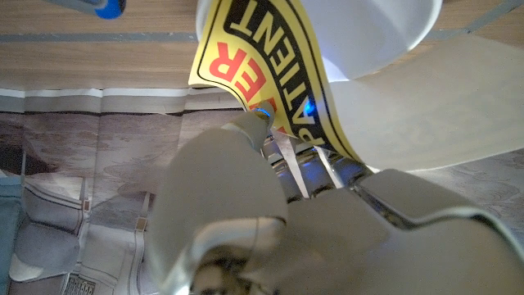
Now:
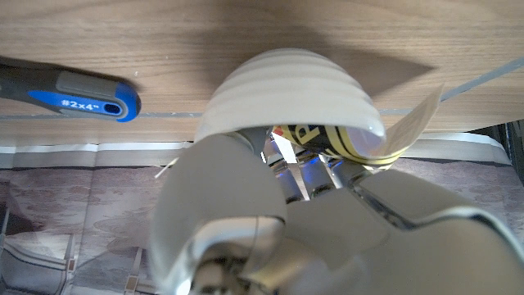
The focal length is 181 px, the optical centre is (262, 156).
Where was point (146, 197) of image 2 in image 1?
[152, 145]
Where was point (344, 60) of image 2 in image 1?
out of view
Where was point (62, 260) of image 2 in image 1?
[78, 200]
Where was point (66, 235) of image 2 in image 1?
[79, 178]
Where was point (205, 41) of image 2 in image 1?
out of view
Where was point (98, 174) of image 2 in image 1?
[104, 120]
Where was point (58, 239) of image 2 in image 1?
[72, 181]
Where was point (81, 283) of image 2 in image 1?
[96, 222]
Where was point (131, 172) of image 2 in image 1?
[136, 119]
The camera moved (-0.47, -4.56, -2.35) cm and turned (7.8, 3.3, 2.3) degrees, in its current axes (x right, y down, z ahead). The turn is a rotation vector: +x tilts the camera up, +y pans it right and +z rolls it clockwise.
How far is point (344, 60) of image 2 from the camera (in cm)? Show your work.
In image 1: out of view, so can't triangulate
Estimated depth ≈ 14.2 cm
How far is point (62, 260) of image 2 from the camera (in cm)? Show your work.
In image 1: (78, 200)
Lens distortion: small, but non-square pixels can throw off triangulation
Estimated depth ≈ 41.1 cm
